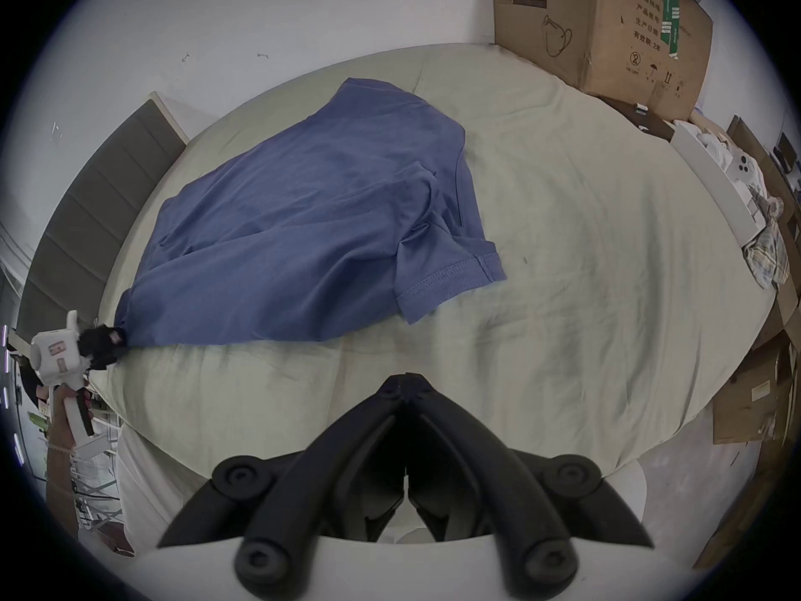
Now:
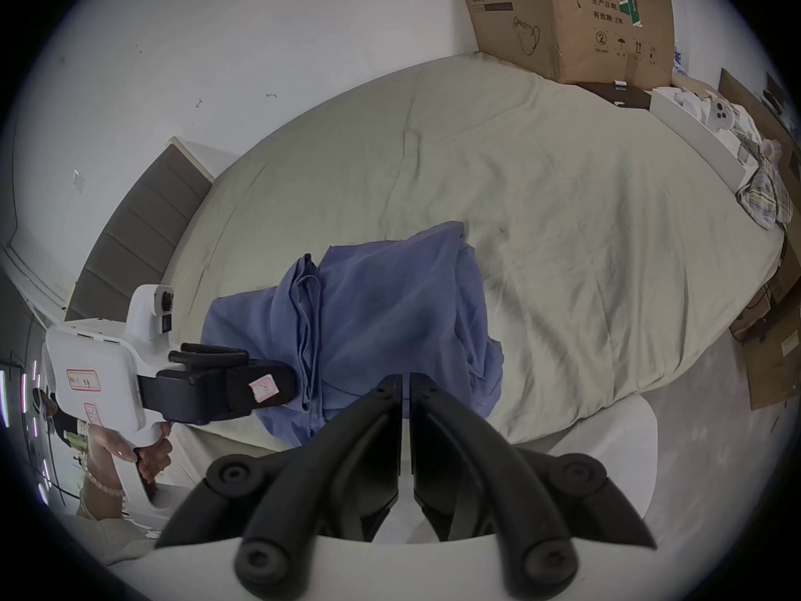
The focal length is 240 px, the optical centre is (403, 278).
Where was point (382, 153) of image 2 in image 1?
[376, 130]
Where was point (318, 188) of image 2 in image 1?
[292, 162]
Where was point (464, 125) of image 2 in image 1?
[480, 114]
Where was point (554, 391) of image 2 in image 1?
hidden
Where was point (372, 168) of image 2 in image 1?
[362, 146]
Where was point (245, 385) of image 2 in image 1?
moved
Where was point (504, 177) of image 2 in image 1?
[528, 185]
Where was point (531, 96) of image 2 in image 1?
[554, 99]
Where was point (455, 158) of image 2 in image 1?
[469, 150]
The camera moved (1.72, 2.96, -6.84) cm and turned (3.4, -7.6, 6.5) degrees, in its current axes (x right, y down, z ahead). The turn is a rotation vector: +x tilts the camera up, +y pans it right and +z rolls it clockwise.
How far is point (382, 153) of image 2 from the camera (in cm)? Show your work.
Same point in image 1: (376, 130)
Lens distortion: too large to triangulate
Depth ≈ 38.4 cm
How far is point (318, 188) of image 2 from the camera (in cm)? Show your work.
Same point in image 1: (292, 162)
Lens distortion: too large to triangulate
Depth ≈ 39.9 cm
